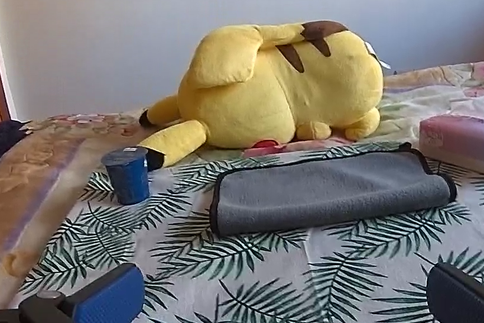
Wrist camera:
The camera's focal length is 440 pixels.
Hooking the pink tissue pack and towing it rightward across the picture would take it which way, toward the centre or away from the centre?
away from the centre
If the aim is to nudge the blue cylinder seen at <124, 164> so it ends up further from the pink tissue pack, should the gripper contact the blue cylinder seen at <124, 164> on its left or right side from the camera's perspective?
right
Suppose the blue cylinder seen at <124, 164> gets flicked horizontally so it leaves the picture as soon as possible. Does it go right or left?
left
